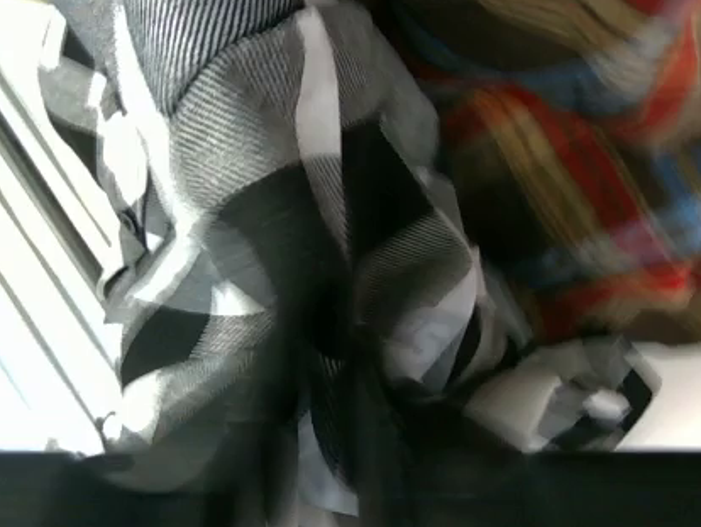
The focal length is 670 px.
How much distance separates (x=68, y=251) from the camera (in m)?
0.402

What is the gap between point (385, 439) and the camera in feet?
0.277

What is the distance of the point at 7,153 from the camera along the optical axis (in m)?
0.407

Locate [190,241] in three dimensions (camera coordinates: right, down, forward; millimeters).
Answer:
(-32, -4, 130)

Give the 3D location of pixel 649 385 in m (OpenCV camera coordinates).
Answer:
(0.164, 0.067, 0.373)

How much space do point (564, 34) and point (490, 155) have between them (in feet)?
0.396

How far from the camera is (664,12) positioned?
181 millimetres

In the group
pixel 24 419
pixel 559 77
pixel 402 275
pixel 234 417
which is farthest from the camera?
pixel 24 419

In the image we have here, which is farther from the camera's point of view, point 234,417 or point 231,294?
point 231,294

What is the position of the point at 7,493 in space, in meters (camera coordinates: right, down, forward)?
(-0.017, 0.012, 0.033)

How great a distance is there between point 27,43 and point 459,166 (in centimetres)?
28.6

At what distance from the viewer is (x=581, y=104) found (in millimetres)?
217

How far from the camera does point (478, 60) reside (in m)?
0.220

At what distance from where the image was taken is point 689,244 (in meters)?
0.288

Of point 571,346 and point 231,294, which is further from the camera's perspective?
point 571,346

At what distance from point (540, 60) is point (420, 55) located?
5.1 cm

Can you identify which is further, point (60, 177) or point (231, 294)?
point (60, 177)

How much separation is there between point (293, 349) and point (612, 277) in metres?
0.239

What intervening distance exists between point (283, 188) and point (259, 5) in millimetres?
35

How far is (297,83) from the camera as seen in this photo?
0.415 feet

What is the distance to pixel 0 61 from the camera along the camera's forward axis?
40.8 centimetres

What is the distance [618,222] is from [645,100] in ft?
0.303

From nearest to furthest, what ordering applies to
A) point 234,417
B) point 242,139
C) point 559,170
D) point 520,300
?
point 234,417, point 242,139, point 559,170, point 520,300
